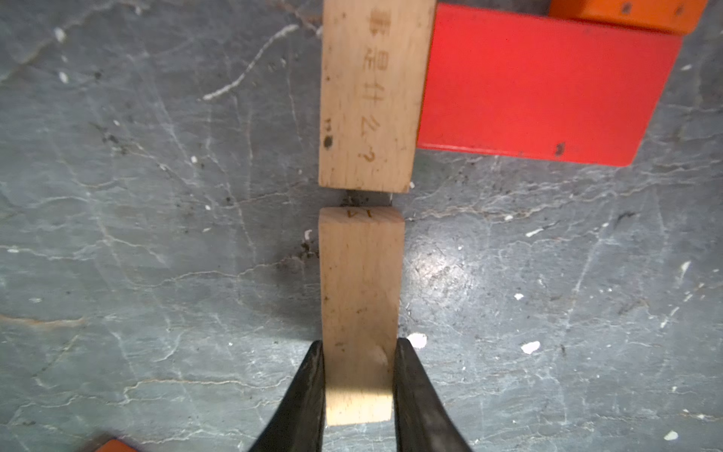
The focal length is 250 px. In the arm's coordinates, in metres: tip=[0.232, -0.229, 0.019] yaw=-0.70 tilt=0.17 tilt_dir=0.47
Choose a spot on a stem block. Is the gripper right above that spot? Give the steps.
Stem block: at (368, 97)
Where the gripper would land: (361, 359)
Error right in the image: about 0.001 m
Error up in the image: about 0.084 m
Image right, in the arm's axes = (cos(yaw), sin(yaw)) = (cos(-0.70), sin(-0.70)) = (0.765, -0.644)
Image up, in the arm's axes = (-sin(yaw), cos(yaw)) = (0.644, 0.765)
Move = error right * image right + error up * image up = 0.001 * (0.765, -0.644) + 0.084 * (0.644, 0.765) = (0.055, 0.064) m
New position = tip + move = (0.232, -0.229) + (0.055, 0.064) = (0.287, -0.165) m
Distance to move = sqrt(0.055^2 + 0.064^2) = 0.084 m
Lined up (within 0.02 m)? 0.084 >= 0.02, so no
